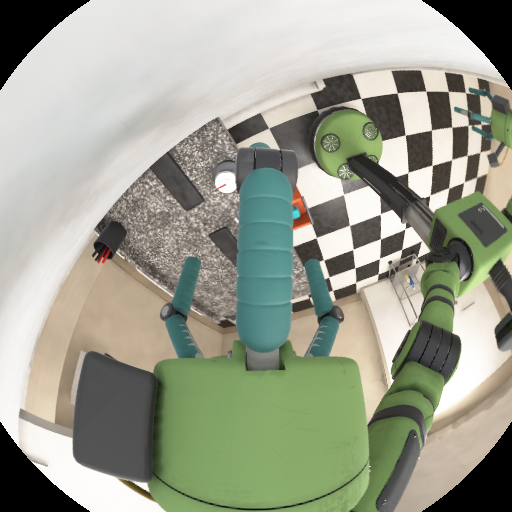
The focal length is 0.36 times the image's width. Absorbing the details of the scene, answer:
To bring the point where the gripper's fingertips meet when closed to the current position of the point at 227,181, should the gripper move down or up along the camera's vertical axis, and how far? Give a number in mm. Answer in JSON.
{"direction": "up", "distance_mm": 183}

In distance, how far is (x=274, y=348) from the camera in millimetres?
39

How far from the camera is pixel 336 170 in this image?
1114 millimetres

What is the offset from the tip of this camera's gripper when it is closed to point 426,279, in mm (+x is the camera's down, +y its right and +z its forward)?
(66, 370, 144)

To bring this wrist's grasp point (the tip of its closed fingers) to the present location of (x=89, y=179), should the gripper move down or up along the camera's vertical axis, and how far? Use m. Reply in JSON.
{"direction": "up", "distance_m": 0.027}

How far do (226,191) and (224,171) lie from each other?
60mm

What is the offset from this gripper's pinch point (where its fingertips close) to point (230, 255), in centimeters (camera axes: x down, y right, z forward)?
(1.3, -10.5, 62.5)

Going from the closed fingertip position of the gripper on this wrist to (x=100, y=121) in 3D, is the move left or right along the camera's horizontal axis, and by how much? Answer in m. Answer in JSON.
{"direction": "left", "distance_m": 0.044}

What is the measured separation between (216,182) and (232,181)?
0.145 ft

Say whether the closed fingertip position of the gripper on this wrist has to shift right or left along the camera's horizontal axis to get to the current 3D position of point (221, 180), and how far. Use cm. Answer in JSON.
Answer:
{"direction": "left", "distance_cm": 9.2}

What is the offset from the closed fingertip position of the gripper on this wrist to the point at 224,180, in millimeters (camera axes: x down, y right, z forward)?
(-185, -83, 325)

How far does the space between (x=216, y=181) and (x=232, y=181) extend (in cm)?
4.4

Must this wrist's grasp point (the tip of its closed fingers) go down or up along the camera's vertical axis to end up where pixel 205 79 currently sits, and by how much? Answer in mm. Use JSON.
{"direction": "up", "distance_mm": 68}

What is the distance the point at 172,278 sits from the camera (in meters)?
0.886

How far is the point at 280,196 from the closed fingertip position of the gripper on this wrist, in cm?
9.0

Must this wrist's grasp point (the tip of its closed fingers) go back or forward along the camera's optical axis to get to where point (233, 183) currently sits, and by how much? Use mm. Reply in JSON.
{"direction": "forward", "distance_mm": 340}

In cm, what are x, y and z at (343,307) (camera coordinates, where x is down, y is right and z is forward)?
(86.7, 147.3, 277.2)

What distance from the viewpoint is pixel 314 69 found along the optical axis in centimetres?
16.6

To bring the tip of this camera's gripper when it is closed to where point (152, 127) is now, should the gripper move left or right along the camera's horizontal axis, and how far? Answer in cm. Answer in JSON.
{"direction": "left", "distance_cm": 6.4}

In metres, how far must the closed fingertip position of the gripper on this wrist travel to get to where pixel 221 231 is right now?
0.553
